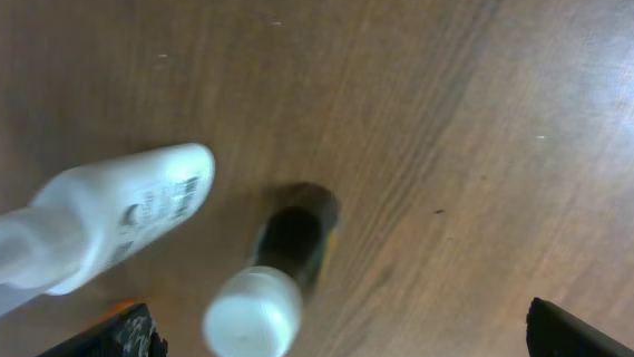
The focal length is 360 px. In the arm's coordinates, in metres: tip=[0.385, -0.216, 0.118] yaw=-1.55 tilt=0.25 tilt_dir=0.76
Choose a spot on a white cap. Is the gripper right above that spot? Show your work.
White cap: pixel (254, 314)
Where the gripper would land: (364, 200)
Error right in the picture ≈ -0.025 m
Error up in the picture ≈ -0.008 m
Picture right, in the arm's axes = (cos(yaw), sin(yaw)) = (cos(-1.55), sin(-1.55)) = (0.021, -1.000)
Picture up, in the arm's axes = (-sin(yaw), cos(yaw)) = (1.000, 0.021)
Move = error right * picture right + error up * picture up = -0.025 * (0.021, -1.000) + (-0.008) * (1.000, 0.021) = (-0.009, 0.025) m
Target = tip + move = (0.385, -0.216) + (-0.009, 0.025) = (0.376, -0.191) m
Length of the move = sqrt((-0.009)^2 + 0.025^2) = 0.027 m
Lined up (within 0.02 m)? 0.027 >= 0.02, so no
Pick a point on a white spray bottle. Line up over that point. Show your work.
White spray bottle: pixel (113, 203)
Where the gripper would land: (364, 200)
Error right in the picture ≈ -0.092 m
Error up in the picture ≈ 0.018 m
Picture right, in the arm's axes = (cos(yaw), sin(yaw)) = (cos(-1.55), sin(-1.55)) = (0.021, -1.000)
Picture up, in the arm's axes = (-sin(yaw), cos(yaw)) = (1.000, 0.021)
Move = error right * picture right + error up * picture up = -0.092 * (0.021, -1.000) + 0.018 * (1.000, 0.021) = (0.016, 0.092) m
Target = tip + move = (0.385, -0.216) + (0.016, 0.092) = (0.401, -0.124) m
Length of the move = sqrt(0.016^2 + 0.092^2) = 0.093 m
Lined up already (within 0.02 m)? 0.093 >= 0.02, so no
